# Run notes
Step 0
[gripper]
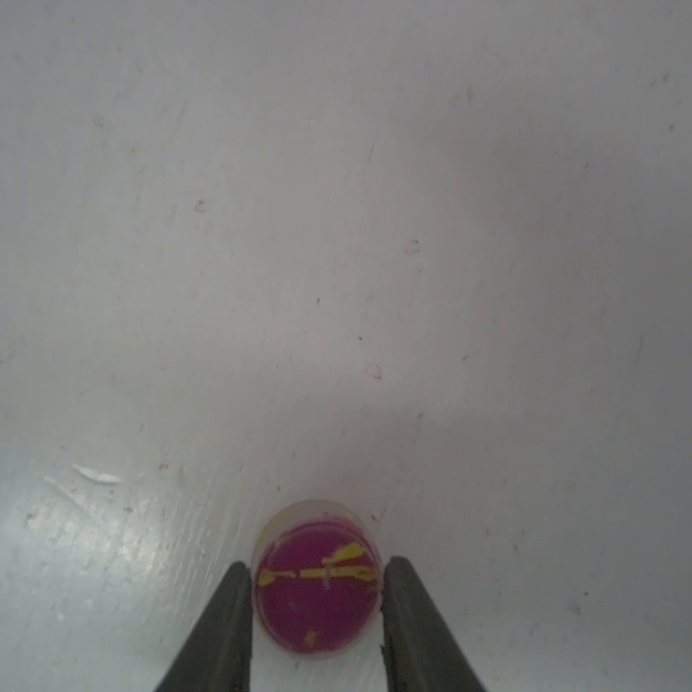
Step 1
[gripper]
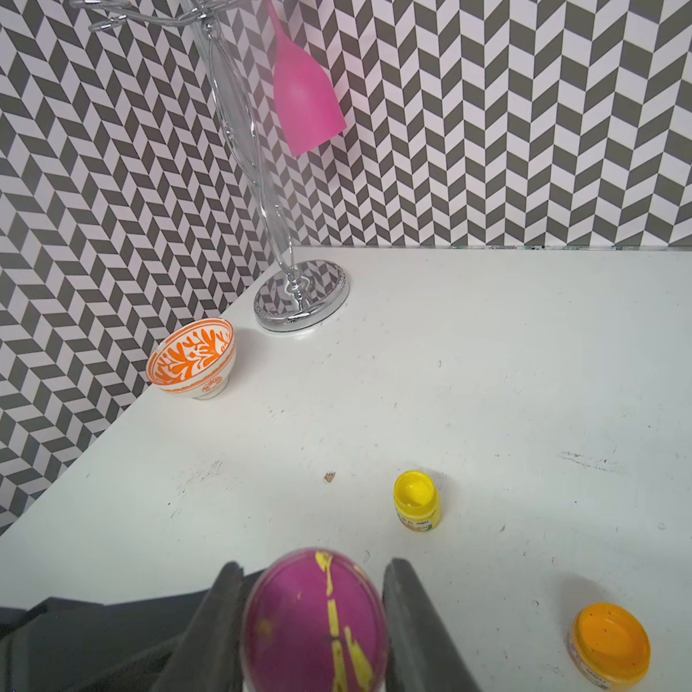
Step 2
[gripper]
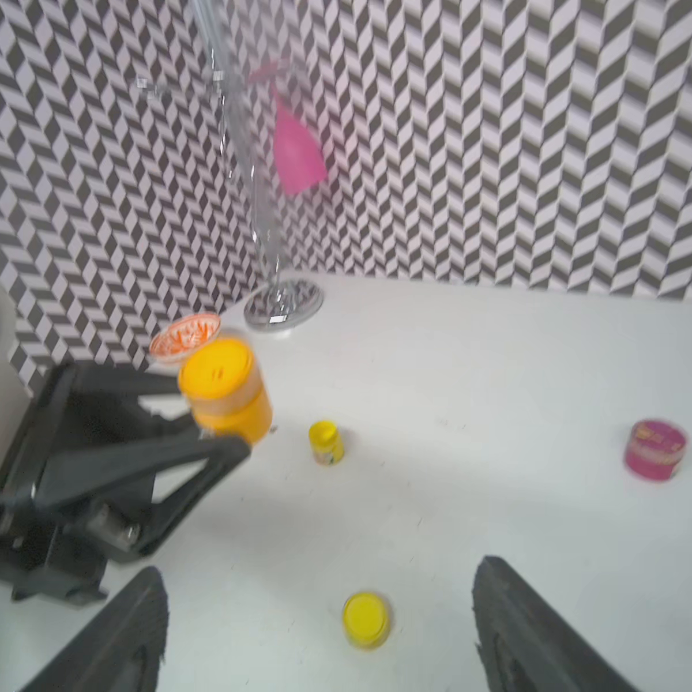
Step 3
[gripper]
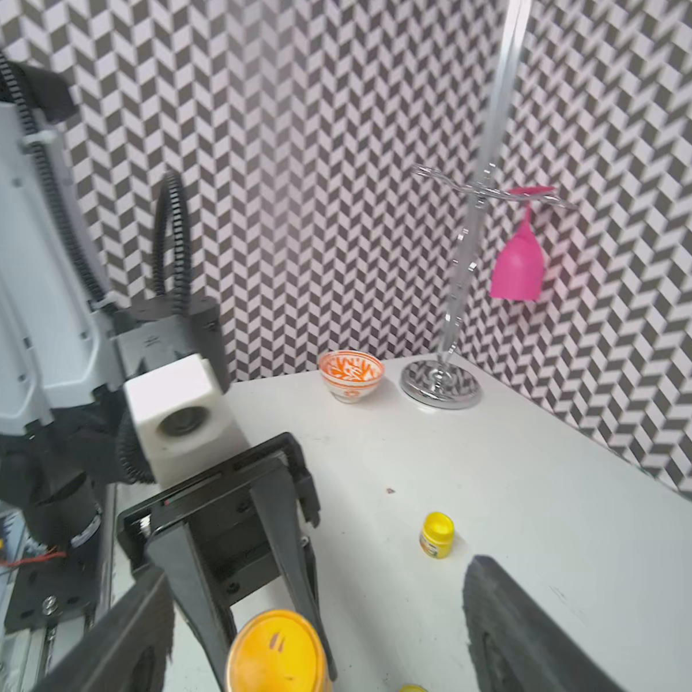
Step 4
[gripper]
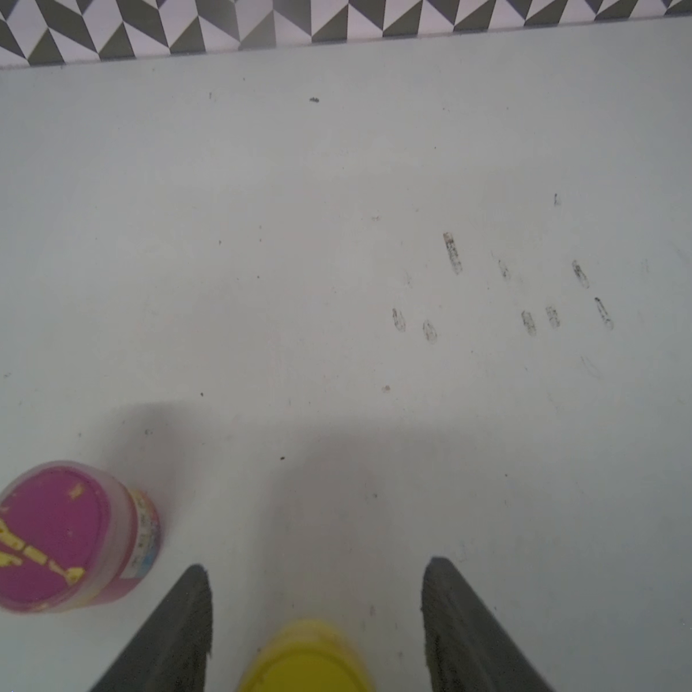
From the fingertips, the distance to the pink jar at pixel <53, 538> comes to 2.4 in.
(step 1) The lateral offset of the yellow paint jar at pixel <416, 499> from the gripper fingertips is 3.4 in right.
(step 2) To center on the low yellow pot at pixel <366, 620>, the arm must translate right.
